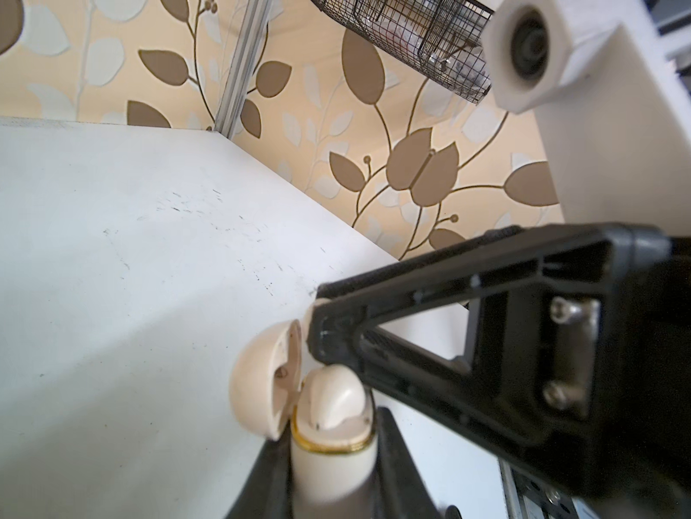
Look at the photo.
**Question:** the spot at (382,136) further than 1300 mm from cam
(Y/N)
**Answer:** N

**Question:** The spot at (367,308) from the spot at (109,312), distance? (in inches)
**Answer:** About 9.4 in.

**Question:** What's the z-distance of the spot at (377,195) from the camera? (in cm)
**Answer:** The depth is 67.1 cm.

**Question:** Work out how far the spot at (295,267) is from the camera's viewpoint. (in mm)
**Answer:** Depth: 409 mm.

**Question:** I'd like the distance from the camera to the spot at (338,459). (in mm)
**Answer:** Roughly 65 mm.

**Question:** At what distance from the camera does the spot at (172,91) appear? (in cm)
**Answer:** 54.6 cm from the camera.

